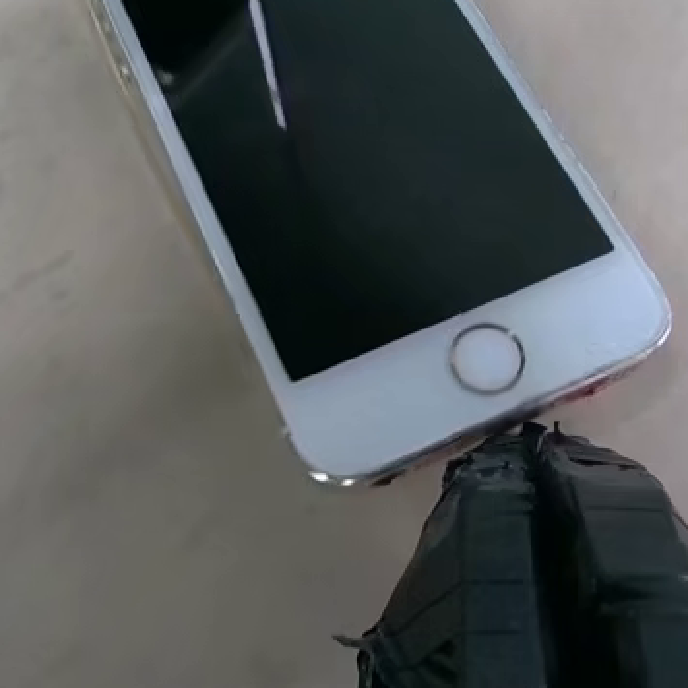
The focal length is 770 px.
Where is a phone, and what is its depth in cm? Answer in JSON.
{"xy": [433, 278], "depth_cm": 10.5}
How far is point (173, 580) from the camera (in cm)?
10.1
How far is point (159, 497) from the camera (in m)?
0.10
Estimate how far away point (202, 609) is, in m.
0.10
